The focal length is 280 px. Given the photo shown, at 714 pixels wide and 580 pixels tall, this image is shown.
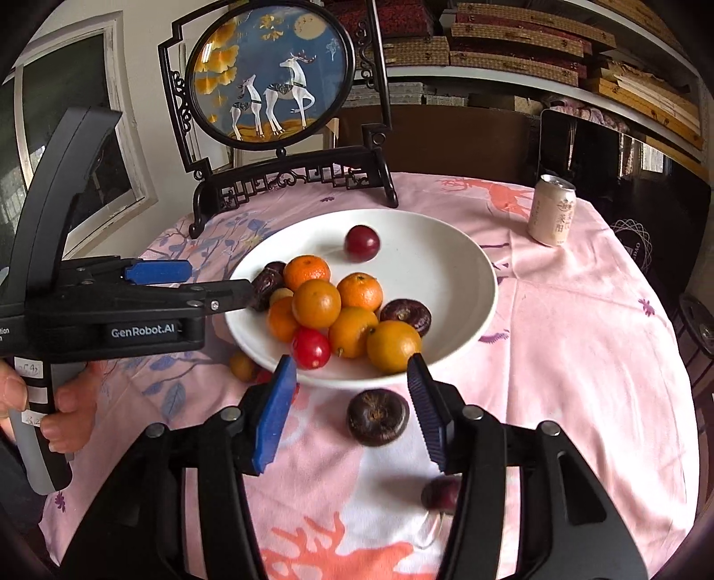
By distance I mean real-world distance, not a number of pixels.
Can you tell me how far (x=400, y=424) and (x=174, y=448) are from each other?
132mm

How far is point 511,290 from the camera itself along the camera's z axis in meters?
0.253

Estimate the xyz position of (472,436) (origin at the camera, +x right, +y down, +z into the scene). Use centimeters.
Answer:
(3.5, 4.3, 6.8)

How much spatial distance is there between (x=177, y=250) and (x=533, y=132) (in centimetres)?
116.5

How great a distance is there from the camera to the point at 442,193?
469 mm

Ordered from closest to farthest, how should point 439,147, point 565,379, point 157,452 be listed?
point 157,452 → point 565,379 → point 439,147

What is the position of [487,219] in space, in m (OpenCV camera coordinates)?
(0.205, -0.112, 0.379)

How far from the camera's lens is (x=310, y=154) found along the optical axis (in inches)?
17.67

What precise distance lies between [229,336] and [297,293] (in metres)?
0.108

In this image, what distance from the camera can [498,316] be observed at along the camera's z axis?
0.232 metres

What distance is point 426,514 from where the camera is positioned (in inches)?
4.73

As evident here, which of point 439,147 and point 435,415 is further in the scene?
point 439,147

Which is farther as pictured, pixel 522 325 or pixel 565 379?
pixel 522 325

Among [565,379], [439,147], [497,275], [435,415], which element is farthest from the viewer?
[439,147]

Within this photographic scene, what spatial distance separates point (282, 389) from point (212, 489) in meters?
0.054

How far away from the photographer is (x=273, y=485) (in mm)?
143

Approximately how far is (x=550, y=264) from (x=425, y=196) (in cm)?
25.7

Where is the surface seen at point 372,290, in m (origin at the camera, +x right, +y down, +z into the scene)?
(0.015, -0.001, 0.223)

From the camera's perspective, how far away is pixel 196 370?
221mm

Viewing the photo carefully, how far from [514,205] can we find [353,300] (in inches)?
15.08

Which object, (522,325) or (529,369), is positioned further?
(522,325)

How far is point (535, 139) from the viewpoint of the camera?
74.7 cm

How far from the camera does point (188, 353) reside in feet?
0.775
